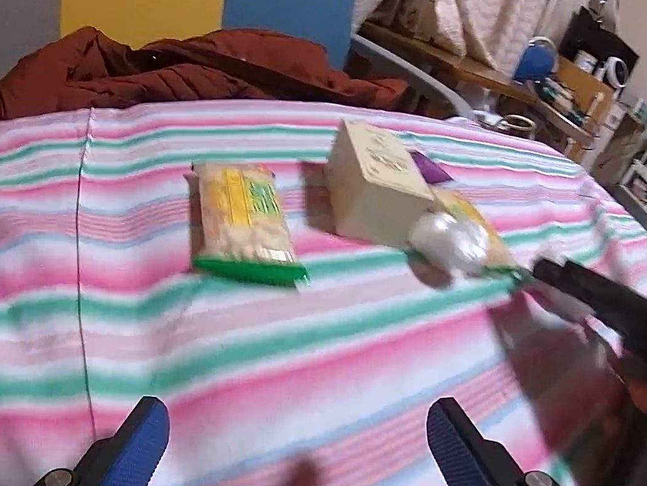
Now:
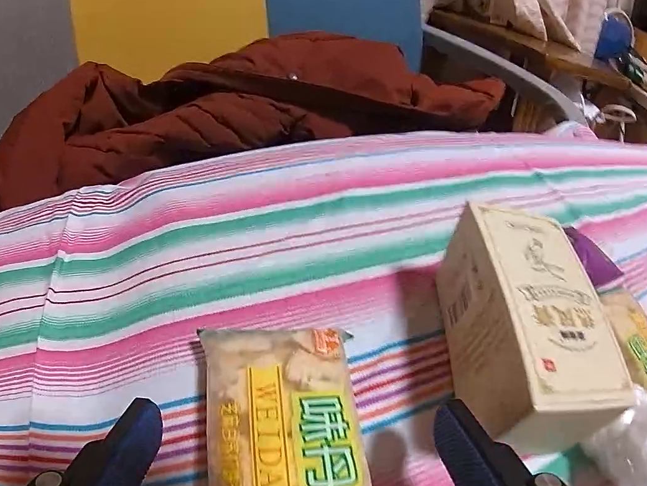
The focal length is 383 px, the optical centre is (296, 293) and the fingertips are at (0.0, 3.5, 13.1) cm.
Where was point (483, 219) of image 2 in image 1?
[350, 126]
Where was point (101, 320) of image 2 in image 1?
[122, 168]
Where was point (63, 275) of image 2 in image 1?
[92, 146]
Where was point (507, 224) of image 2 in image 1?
[364, 129]
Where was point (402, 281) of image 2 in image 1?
[304, 166]
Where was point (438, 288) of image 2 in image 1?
[325, 170]
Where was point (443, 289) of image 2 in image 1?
[327, 168]
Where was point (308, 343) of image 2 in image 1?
[254, 168]
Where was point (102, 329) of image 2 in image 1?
[124, 172]
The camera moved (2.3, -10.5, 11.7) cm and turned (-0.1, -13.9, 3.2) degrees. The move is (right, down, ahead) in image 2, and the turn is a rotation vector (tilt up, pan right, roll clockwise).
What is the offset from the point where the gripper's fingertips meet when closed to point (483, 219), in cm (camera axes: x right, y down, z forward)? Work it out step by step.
Same point in image 1: (350, 126)
Lens distortion: too large to triangulate
Depth by eye ≈ 13.9 cm
Right of the camera ≈ 7.5 cm
Down from the camera ≈ -3.0 cm
From the fingertips = (right, down, depth) - fingertips = (7.5, -3.0, 13.9) - (0.0, 3.5, 13.1) = (7.5, -6.5, 0.8) cm
Would closing now pinch that exact spot? no
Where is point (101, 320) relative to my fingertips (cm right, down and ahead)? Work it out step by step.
Same point in image 1: (122, 168)
Lens distortion: too large to triangulate
Depth by eye ≈ 16.8 cm
Right of the camera ≈ -9.4 cm
Down from the camera ≈ 1.3 cm
From the fingertips = (right, down, depth) - fingertips = (-9.4, 1.3, 16.8) - (0.0, 3.5, 13.1) = (-9.4, -2.2, 3.7) cm
Would closing now pinch that exact spot? no
